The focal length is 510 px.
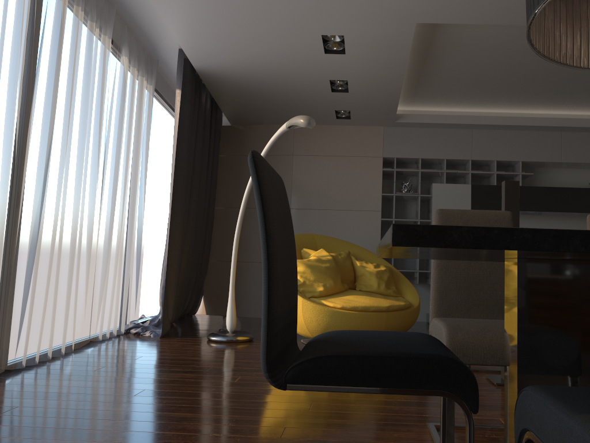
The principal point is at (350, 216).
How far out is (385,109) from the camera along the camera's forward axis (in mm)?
5842

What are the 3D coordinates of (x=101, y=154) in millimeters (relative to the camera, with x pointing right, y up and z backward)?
(-1967, 486, -4005)

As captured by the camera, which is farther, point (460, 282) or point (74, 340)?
point (74, 340)

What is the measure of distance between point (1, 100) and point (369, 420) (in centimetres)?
253

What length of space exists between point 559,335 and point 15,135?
2.95 m

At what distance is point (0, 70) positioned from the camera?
105 inches

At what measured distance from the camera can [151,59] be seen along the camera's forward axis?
506 cm

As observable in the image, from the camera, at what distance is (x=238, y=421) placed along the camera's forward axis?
2198 millimetres

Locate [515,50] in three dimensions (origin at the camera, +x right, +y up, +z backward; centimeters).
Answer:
(150, 151, -461)

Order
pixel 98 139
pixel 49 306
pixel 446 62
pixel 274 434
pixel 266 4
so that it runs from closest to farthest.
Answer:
pixel 274 434 < pixel 49 306 < pixel 266 4 < pixel 98 139 < pixel 446 62

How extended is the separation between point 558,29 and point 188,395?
2.33 metres

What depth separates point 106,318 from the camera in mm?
4229

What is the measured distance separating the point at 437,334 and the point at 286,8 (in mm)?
2682

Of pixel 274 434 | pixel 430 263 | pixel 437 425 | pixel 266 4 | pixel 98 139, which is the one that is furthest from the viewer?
pixel 430 263

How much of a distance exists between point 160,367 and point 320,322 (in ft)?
4.07

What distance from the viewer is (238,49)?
4352 millimetres

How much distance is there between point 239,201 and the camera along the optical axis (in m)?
6.61

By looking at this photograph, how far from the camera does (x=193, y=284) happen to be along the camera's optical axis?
6.07 m

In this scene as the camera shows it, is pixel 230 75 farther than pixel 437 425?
Yes

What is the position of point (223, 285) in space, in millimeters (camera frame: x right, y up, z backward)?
(-1638, -886, -6537)

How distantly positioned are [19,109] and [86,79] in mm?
875

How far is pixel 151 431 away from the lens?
203 cm

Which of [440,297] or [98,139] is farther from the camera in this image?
[98,139]
